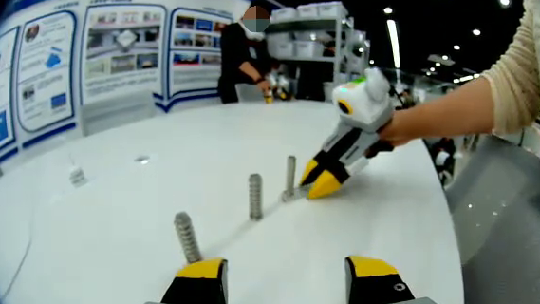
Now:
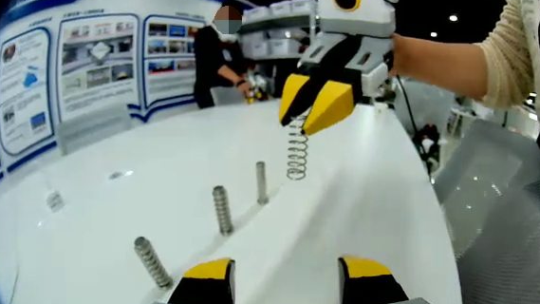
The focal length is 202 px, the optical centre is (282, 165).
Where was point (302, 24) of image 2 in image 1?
[328, 28]
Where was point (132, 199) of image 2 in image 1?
[159, 183]
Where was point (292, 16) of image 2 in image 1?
[319, 20]
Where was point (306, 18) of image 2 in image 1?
[332, 22]
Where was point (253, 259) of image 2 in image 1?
[280, 245]
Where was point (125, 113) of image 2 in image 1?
[150, 101]
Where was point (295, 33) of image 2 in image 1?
[320, 36]
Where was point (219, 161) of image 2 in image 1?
[246, 154]
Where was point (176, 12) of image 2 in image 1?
[204, 7]
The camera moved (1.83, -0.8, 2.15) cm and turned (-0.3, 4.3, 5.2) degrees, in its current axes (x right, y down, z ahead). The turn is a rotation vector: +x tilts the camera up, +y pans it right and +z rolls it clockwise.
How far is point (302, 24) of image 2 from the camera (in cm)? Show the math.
Same point in image 1: (328, 28)
Lens distortion: too large to triangulate
Estimated depth ≈ 219.0 cm
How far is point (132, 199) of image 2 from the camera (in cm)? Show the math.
Same point in image 1: (159, 183)
Lens distortion: too large to triangulate
Estimated depth ≈ 25.9 cm
